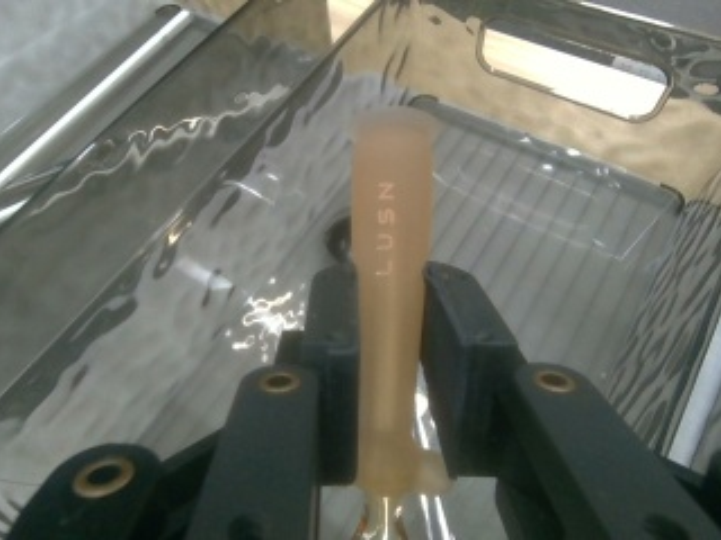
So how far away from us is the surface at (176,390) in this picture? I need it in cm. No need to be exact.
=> about 21 cm
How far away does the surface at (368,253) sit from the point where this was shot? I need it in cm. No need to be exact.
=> about 9 cm
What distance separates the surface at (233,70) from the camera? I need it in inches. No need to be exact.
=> about 9 in
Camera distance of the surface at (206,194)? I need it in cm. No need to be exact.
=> about 17 cm
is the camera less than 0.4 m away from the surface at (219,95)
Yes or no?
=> yes
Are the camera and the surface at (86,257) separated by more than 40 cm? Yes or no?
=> no
